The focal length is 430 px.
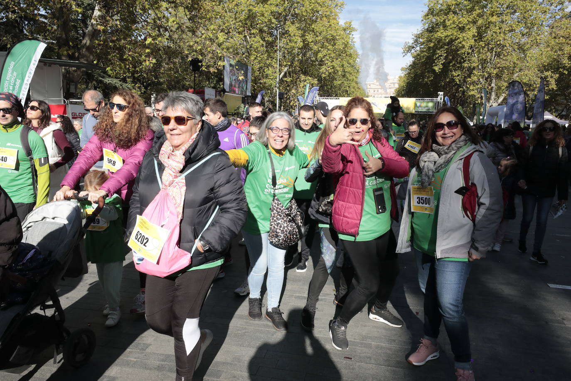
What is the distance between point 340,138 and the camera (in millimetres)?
2836

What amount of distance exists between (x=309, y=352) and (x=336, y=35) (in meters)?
38.3

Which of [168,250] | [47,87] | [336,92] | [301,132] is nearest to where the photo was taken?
[168,250]

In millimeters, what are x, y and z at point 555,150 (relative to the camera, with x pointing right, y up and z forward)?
(3707, 546, 5852)

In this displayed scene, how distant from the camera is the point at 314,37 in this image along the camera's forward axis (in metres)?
37.3

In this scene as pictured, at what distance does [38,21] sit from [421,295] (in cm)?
2192

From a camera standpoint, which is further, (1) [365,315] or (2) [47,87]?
(2) [47,87]

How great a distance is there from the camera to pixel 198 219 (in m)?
2.59

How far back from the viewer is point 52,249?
3.00 meters

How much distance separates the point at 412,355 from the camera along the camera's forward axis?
3326 millimetres

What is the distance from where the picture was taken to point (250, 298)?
4117 millimetres

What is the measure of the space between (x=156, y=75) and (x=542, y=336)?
81.4 feet

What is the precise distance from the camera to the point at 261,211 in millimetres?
3760

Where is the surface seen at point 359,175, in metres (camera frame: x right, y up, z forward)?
(0.55, 0.11, 3.20)

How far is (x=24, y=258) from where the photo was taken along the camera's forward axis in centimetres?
271

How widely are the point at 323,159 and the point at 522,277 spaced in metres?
3.89

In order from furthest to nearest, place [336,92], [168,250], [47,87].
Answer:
1. [336,92]
2. [47,87]
3. [168,250]

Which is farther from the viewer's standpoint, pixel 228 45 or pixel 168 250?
pixel 228 45

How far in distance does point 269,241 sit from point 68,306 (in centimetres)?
217

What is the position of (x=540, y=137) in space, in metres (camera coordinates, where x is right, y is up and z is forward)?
(3.55, 0.74, 5.93)

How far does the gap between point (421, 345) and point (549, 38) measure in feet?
131

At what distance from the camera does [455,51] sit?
125ft

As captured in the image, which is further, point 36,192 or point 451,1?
point 451,1
